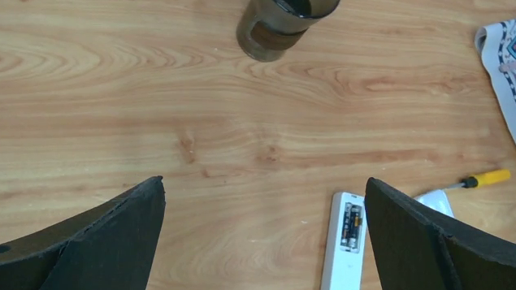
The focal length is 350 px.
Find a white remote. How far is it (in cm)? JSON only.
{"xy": [340, 282], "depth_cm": 35.3}
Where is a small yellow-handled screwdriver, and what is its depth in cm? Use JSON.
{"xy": [484, 179], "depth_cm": 46.2}
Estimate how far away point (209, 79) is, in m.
0.380
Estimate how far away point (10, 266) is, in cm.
5.9
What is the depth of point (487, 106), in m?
0.518
